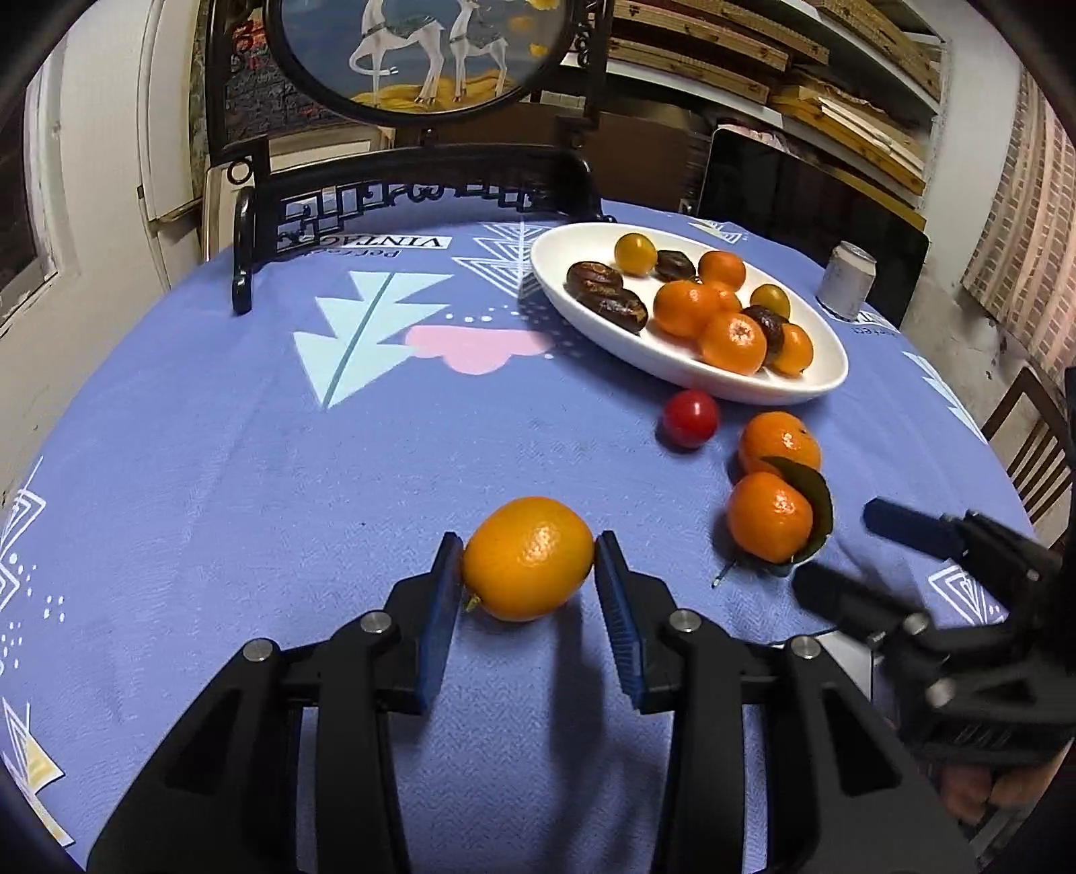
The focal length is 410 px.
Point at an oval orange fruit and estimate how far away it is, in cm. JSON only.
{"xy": [528, 558], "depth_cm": 10.9}
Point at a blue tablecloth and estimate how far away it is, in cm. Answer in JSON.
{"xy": [267, 435], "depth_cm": 17.5}
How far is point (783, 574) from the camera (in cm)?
15.3
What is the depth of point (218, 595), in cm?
11.7
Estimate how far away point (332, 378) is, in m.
0.208
